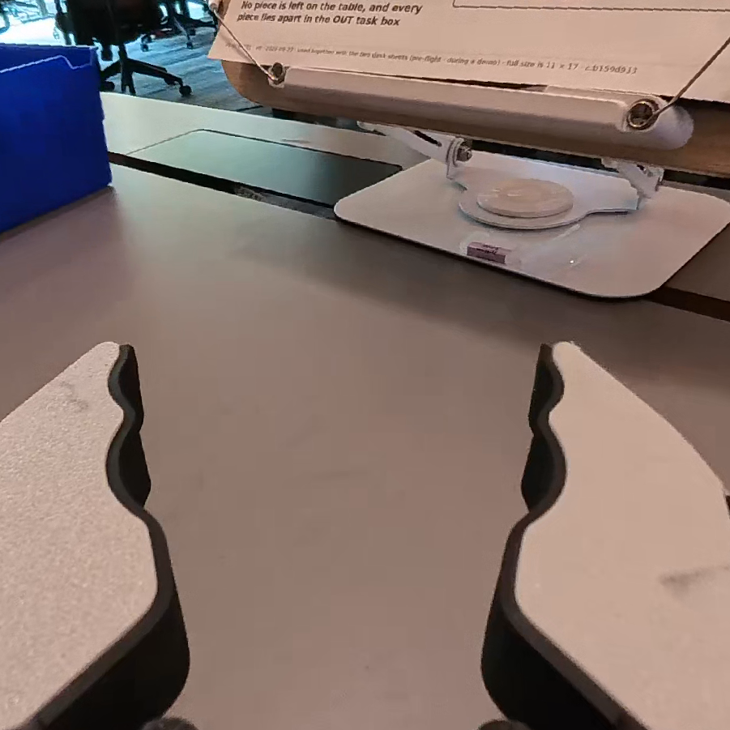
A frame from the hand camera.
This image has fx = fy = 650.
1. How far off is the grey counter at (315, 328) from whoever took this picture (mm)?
341
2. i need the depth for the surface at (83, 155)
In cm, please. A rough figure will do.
50
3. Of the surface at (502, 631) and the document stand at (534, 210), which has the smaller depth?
surface at (502, 631)
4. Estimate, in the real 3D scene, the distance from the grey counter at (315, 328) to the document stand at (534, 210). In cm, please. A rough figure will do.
17
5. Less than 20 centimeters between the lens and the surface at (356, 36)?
No.
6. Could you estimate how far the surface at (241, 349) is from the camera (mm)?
327
